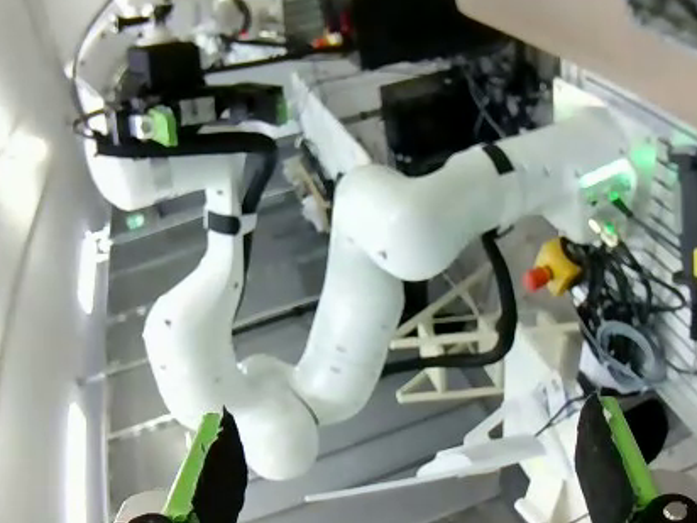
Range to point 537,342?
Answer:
1.082 m.
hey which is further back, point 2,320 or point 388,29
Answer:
Point 2,320.
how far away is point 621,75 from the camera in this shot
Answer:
0.550 m.
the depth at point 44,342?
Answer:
3.181 m.
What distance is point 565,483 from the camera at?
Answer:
1.025 m.
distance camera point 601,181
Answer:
0.791 m.
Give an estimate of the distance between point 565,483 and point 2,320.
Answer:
2.714 m.
